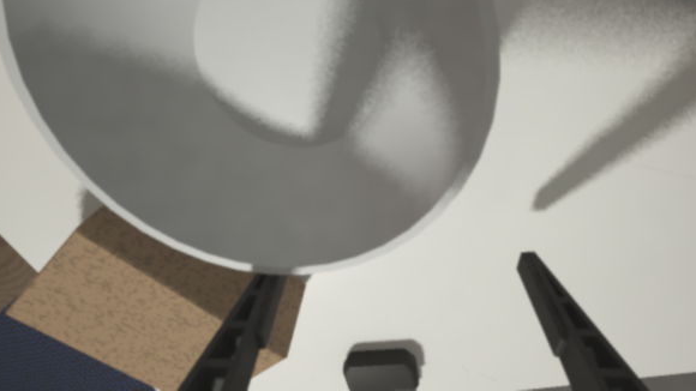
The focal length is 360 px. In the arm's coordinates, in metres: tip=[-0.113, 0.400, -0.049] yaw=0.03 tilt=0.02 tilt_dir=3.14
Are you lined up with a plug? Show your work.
Plug: pixel (382, 371)
Going straight down, the gripper lands at: (402, 224)
Offset right in the image ≈ -0.006 m
Offset up in the image ≈ -0.085 m
Image right, in the arm's axes = (cos(yaw), sin(yaw)) = (cos(0.03), sin(0.03)) = (1.000, 0.030)
Image up, in the arm's axes = (-sin(yaw), cos(yaw)) = (-0.030, 1.000)
Move = offset right × image right + offset up × image up = -0.006 × (1.000, 0.030) + (-0.085) × (-0.030, 1.000) = (-0.003, -0.085) m
New position = tip + move = (-0.113, 0.400) + (-0.003, -0.085) = (-0.116, 0.315) m
Distance to move = √((-0.003)² + (-0.085)²) = 0.085 m
Lined up (within 0.02 m)? 0.085 ≥ 0.02, so no
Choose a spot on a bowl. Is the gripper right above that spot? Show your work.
Bowl: pixel (258, 95)
Going straight down, the gripper lands at: (402, 224)
Offset right in the image ≈ -0.049 m
Offset up in the image ≈ 0.055 m
Image right, in the arm's axes = (cos(yaw), sin(yaw)) = (cos(0.03), sin(0.03)) = (1.000, 0.030)
Image up, in the arm's axes = (-sin(yaw), cos(yaw)) = (-0.030, 1.000)
Move = offset right × image right + offset up × image up = -0.049 × (1.000, 0.030) + 0.055 × (-0.030, 1.000) = (-0.051, 0.054) m
New position = tip + move = (-0.113, 0.400) + (-0.051, 0.054) = (-0.164, 0.454) m
Distance to move = √((-0.051)² + 0.054²) = 0.074 m
Lined up (within 0.02 m)? 0.074 ≥ 0.02, so no
